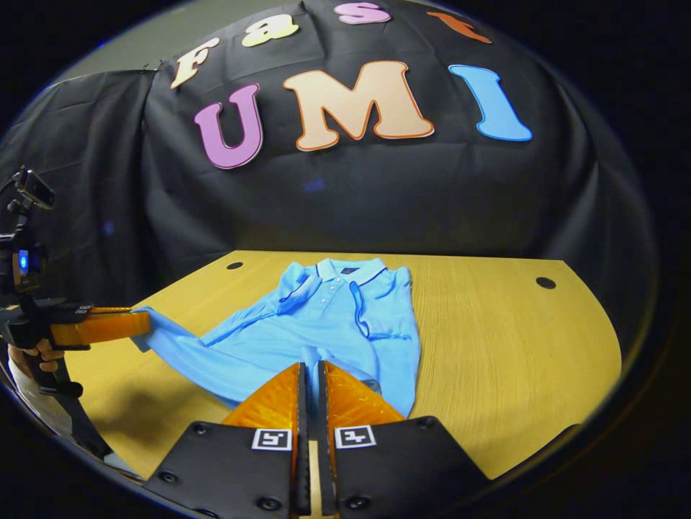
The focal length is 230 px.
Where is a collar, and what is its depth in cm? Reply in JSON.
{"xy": [370, 267], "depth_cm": 54.0}
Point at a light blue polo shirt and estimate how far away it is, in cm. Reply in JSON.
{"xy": [335, 316], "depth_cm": 38.0}
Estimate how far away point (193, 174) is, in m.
0.69
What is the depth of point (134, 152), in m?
0.63
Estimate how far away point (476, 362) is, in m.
0.23
